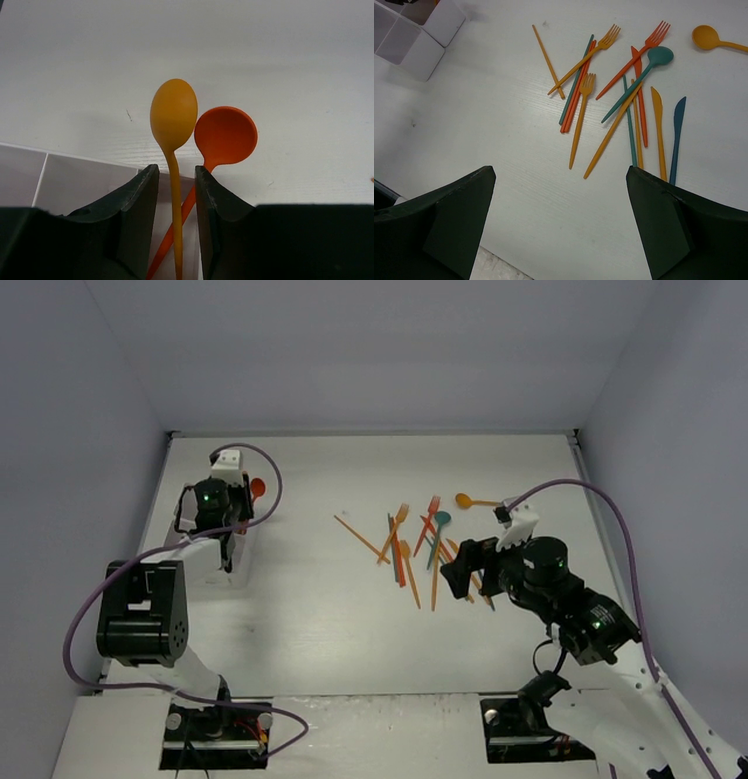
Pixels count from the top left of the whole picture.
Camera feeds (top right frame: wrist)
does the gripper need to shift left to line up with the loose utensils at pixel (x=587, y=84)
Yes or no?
no
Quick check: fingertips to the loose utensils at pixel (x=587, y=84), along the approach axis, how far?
The loose utensils at pixel (x=587, y=84) is 259 mm ahead.
